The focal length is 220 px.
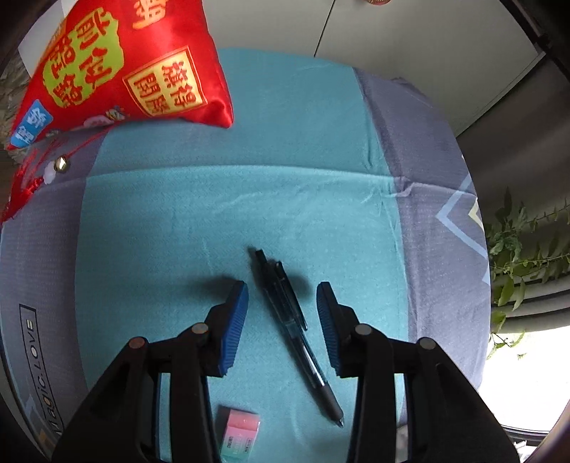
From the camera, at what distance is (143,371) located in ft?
0.165

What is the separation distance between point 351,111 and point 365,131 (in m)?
0.027

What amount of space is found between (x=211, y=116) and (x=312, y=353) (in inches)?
6.96

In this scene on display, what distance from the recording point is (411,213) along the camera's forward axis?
16.0 cm

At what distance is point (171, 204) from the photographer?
0.420 feet

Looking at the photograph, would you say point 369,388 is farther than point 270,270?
No

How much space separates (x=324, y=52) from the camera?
13.54 inches

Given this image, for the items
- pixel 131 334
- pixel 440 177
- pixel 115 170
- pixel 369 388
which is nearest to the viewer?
pixel 369 388

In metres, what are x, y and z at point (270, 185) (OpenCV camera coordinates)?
(-0.011, -0.032, 0.142)

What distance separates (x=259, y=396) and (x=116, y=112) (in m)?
0.211

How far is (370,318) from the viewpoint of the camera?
5.26 inches

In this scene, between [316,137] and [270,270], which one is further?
[316,137]

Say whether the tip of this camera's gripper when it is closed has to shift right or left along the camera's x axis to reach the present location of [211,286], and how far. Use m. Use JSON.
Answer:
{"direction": "left", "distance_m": 0.044}

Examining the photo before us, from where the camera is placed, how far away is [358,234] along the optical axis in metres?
0.146

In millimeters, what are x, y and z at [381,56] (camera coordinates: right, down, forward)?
(208, -388, 327)

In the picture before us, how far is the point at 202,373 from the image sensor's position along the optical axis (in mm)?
57

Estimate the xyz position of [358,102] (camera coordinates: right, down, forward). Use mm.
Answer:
(74, -134, 187)

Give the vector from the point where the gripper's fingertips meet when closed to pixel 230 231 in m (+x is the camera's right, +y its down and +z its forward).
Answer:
(-0.034, -0.036, 0.001)

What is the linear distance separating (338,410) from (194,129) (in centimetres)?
23.2

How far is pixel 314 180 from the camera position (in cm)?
14.9

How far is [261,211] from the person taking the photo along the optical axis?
0.452ft

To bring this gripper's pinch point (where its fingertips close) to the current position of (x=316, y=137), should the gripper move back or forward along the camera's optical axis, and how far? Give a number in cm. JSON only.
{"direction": "forward", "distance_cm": 3.1}

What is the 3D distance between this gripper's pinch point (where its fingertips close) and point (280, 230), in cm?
3.7

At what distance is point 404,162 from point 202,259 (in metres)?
0.186

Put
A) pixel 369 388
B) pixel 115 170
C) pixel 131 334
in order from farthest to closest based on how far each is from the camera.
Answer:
pixel 115 170 → pixel 131 334 → pixel 369 388

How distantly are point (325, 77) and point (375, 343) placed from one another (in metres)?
0.242

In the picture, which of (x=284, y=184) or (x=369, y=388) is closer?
(x=369, y=388)
